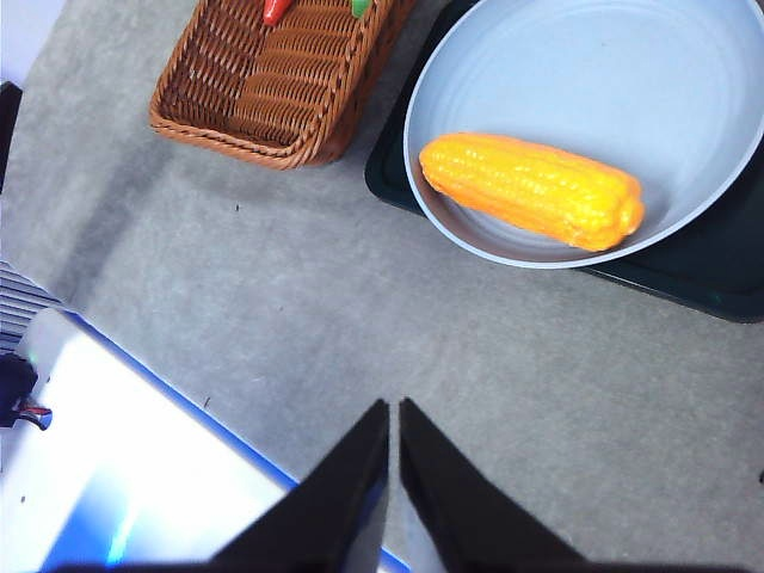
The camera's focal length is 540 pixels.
Identify the one closer to the camera: the corn @ (530, 190) or the wicker basket @ (282, 84). Tell me briefly.
That would be the corn.

How far does the camera sit from the flat black tray @ (706, 281)? Tell me briefly.
It's roughly 0.270 meters from the lens.

The corn @ (530, 190) width? Tell me briefly.
I'd say 0.045 meters.

How long is the corn @ (530, 190) in actual size? Tell me briefly.
About 0.134 meters, I think.

What's the camera's distance to the light-blue plate @ (573, 72)? Tell me briefly.
Close to 0.335 meters.

